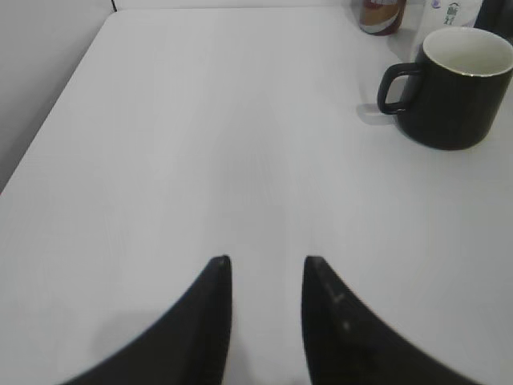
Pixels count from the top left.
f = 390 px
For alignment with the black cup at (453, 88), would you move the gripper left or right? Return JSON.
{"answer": "right"}
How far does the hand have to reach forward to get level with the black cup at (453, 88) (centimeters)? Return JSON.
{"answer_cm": 24.2}
